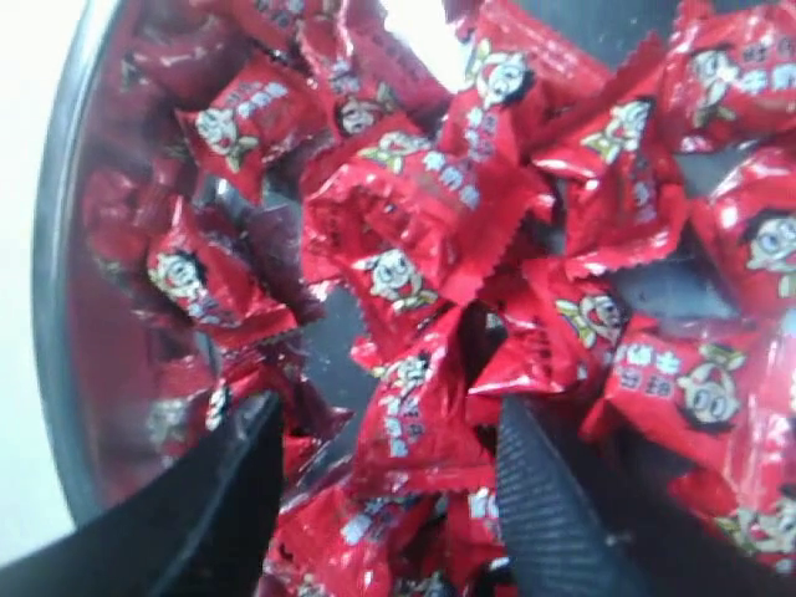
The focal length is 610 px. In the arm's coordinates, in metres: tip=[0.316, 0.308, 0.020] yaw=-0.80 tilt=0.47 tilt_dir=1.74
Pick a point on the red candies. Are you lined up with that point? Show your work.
Red candies: at (398, 268)
Where the gripper would land: (412, 419)
Error right in the picture ≈ -0.004 m
Error up in the picture ≈ 0.032 m
Picture right, in the arm's axes = (cos(yaw), sin(yaw)) = (cos(-0.80), sin(-0.80)) = (0.697, -0.717)
Picture up, in the arm's axes = (-sin(yaw), cos(yaw)) = (0.717, 0.697)
Move = error right · picture right + error up · picture up = -0.004 · (0.697, -0.717) + 0.032 · (0.717, 0.697) = (0.020, 0.025) m
New position = tip + move = (0.316, 0.308) + (0.020, 0.025) = (0.336, 0.333) m
Distance to move = √(0.020² + 0.025²) = 0.032 m
Lined up (within 0.02 m)? 0.032 ≥ 0.02, so no
